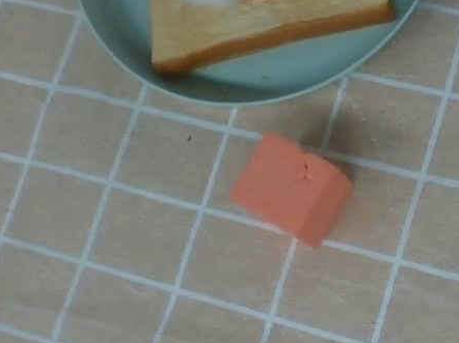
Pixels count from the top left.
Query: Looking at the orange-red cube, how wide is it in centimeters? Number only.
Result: 4.6
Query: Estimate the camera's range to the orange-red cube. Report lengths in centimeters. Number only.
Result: 39.5
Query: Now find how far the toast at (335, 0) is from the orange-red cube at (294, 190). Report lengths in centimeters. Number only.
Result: 9.4
